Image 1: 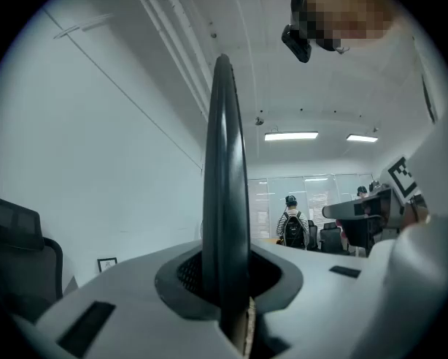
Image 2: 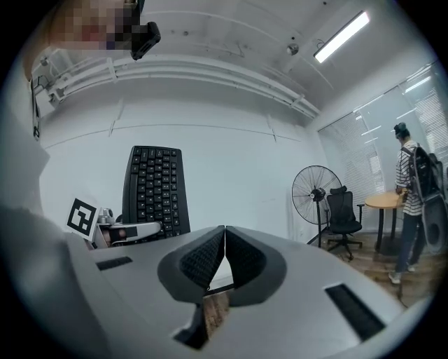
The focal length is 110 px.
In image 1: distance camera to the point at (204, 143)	7.9 ft
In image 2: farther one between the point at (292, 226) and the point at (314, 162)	the point at (314, 162)
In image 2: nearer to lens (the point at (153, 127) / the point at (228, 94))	the point at (153, 127)
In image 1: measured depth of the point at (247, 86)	6.5 ft
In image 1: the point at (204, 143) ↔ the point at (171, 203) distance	5.3 ft
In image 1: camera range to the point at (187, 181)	5.4 ft
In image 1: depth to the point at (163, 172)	3.8 ft
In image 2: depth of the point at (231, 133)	4.7 ft
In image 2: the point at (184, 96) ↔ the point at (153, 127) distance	2.4 ft
